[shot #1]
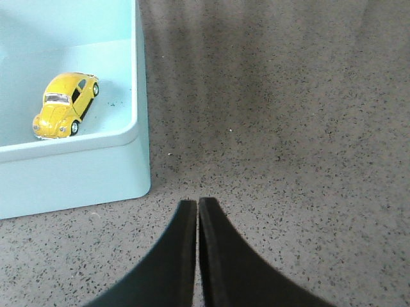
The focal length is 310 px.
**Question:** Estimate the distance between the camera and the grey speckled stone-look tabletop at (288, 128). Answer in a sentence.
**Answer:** The estimated depth of the grey speckled stone-look tabletop at (288, 128) from the camera is 0.36 m.

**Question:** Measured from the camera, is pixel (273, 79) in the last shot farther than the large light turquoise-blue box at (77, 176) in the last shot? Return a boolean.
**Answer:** true

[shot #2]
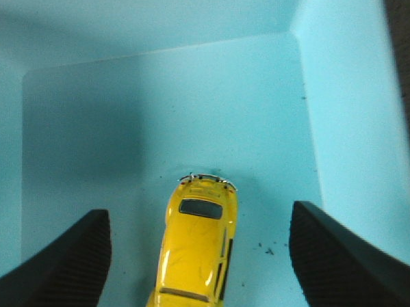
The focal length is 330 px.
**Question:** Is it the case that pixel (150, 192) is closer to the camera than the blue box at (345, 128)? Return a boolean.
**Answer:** false

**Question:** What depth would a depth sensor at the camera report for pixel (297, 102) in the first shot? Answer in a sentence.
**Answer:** Pixel (297, 102) in the first shot has a depth from the camera of 0.39 m.

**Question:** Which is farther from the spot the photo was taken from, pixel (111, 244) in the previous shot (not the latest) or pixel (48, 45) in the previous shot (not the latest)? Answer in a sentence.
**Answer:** When pixel (111, 244) in the previous shot (not the latest) and pixel (48, 45) in the previous shot (not the latest) are compared by camera distance, the farther is pixel (48, 45) in the previous shot (not the latest).

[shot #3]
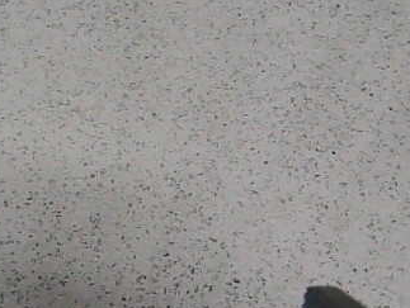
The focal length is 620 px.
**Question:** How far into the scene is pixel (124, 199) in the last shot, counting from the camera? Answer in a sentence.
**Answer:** The estimated depth of pixel (124, 199) in the last shot from the camera is 0.33 m.

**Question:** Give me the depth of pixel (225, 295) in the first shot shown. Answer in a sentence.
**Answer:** The range from the camera to pixel (225, 295) in the first shot shown is 0.06 m.

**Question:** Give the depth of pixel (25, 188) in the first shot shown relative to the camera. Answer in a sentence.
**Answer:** Measured from the camera, pixel (25, 188) in the first shot shown is 0.27 m away.

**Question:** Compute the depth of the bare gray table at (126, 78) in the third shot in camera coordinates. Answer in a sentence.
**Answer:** The estimated depth of the bare gray table at (126, 78) in the third shot from the camera is 0.37 m.

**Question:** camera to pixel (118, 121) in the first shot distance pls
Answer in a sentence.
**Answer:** The range from the camera to pixel (118, 121) in the first shot is 0.38 m.

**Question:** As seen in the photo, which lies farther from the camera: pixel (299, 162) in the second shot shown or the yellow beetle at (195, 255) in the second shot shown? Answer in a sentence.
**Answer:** Of pixel (299, 162) in the second shot shown and the yellow beetle at (195, 255) in the second shot shown, the one sitting further away is pixel (299, 162) in the second shot shown.

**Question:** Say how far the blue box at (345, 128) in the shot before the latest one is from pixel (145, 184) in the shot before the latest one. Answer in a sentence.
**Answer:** A straight line from the blue box at (345, 128) in the shot before the latest one to pixel (145, 184) in the shot before the latest one would be 0.14 m long.

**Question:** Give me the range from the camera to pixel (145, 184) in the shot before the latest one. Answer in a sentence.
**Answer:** Pixel (145, 184) in the shot before the latest one has a depth from the camera of 0.25 m.

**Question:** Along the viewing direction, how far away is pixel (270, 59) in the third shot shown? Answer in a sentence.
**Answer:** From where the picture was taken, pixel (270, 59) in the third shot shown is about 0.40 m away.

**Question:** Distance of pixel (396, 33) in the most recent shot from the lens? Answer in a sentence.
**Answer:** The estimated depth of pixel (396, 33) in the most recent shot from the camera is 0.43 m.

